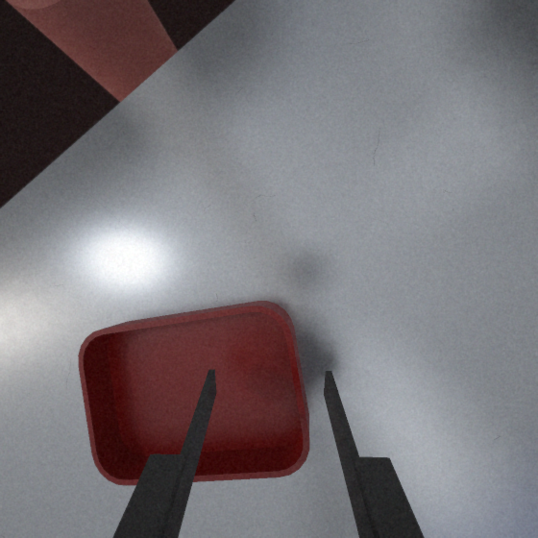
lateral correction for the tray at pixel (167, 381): left
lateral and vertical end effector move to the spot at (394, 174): right 7.9 cm; up 12.1 cm
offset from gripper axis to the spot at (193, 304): left 5.5 cm; up 3.3 cm
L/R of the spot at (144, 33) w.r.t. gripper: left
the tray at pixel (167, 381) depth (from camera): 18.5 cm
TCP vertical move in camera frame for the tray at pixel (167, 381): down
